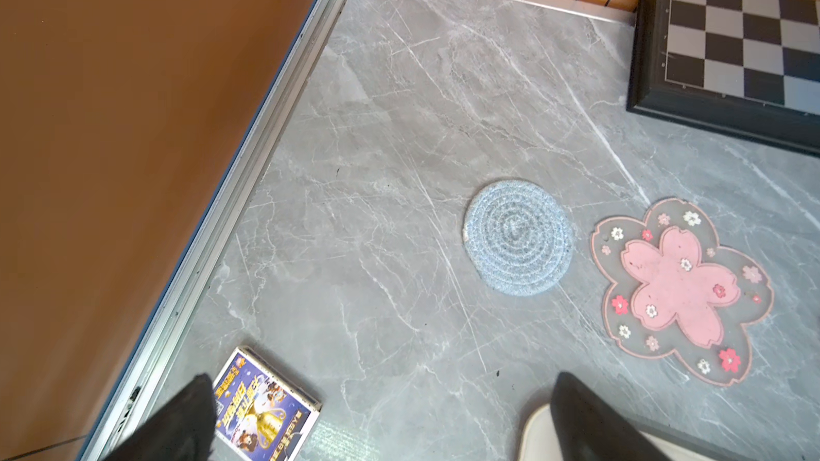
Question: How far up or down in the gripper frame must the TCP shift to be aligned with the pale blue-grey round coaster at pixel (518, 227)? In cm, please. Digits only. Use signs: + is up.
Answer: -9.0

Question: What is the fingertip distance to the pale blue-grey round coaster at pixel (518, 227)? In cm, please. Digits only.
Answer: 28.1

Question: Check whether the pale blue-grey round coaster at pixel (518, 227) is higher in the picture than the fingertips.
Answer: yes

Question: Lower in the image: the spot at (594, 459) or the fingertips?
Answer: the spot at (594, 459)

